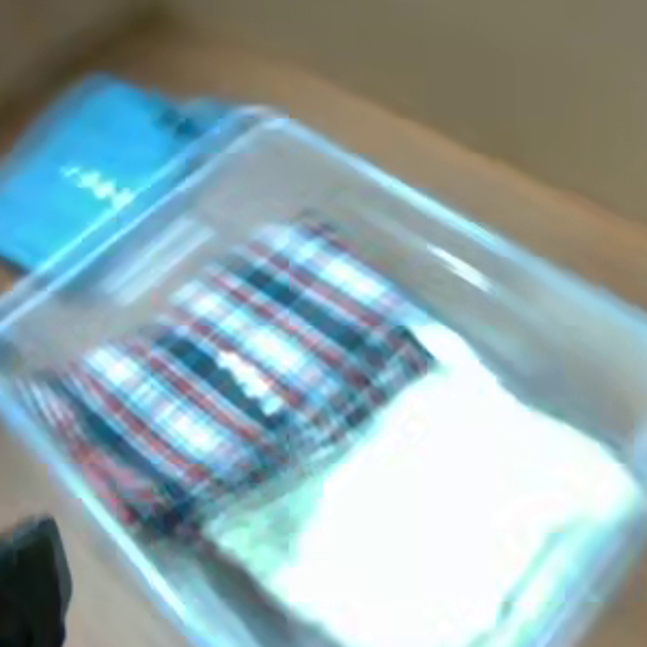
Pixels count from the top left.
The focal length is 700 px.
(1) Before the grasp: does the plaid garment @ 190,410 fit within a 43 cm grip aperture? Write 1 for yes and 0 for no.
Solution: 1
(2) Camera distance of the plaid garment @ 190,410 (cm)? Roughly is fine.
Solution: 43 cm
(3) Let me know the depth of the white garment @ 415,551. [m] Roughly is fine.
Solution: 0.42 m
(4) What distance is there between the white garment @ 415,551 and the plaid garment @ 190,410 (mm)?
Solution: 162 mm
